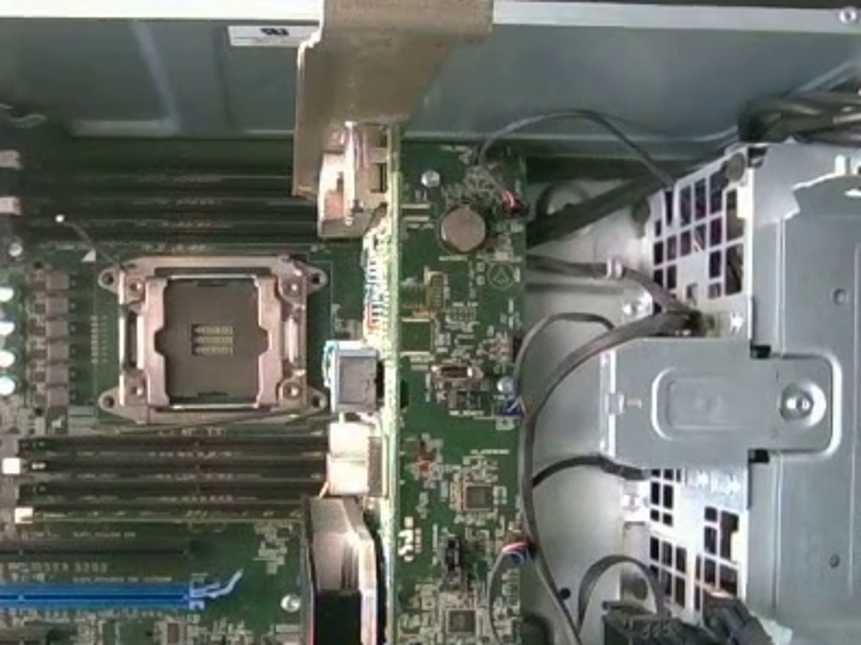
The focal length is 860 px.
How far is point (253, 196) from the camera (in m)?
0.386
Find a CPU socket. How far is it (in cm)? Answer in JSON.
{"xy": [211, 344], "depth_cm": 38.7}
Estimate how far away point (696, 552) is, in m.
0.361
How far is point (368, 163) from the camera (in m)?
0.143
